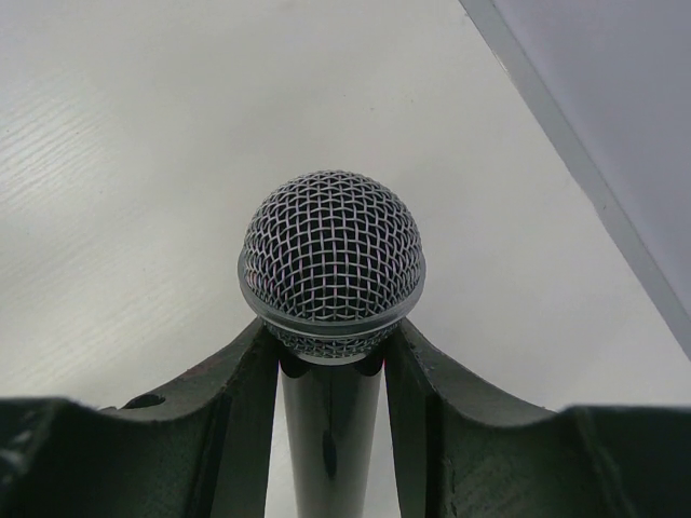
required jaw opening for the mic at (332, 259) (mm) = 48
